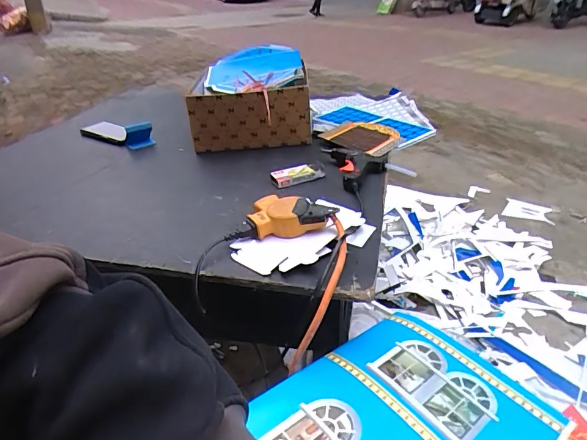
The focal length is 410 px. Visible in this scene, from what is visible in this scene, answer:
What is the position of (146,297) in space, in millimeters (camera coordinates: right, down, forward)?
(-102, 54, 282)

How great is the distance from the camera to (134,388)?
0.238 meters

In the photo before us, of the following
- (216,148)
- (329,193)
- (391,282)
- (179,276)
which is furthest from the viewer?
(391,282)

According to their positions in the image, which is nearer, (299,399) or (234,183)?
(299,399)

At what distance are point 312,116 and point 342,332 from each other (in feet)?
1.965

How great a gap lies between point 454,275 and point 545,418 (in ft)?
2.748

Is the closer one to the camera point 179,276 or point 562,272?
point 179,276

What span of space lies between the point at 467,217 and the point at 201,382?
1408 millimetres

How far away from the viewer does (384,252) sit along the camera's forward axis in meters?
1.262

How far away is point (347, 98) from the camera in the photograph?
1072 mm

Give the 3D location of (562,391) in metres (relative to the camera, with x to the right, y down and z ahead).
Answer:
(0.553, 0.353, 0.864)

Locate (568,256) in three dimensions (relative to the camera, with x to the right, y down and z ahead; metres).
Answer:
(0.873, 0.115, 1.332)

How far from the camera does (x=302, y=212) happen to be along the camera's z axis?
0.511m

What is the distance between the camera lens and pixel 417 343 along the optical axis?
483 millimetres

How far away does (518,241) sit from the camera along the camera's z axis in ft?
4.510

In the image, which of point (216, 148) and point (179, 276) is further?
point (216, 148)

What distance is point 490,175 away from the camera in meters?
1.943

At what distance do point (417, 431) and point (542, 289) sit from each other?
93.4cm

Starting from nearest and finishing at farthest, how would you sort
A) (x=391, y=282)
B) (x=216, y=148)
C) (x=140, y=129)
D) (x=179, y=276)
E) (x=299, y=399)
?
(x=299, y=399) < (x=179, y=276) < (x=216, y=148) < (x=140, y=129) < (x=391, y=282)

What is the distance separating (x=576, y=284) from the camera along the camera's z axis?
3.837 feet

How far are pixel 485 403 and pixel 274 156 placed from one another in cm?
50.9

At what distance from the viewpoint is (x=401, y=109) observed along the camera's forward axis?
95.1 centimetres

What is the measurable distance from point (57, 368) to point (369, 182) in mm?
489
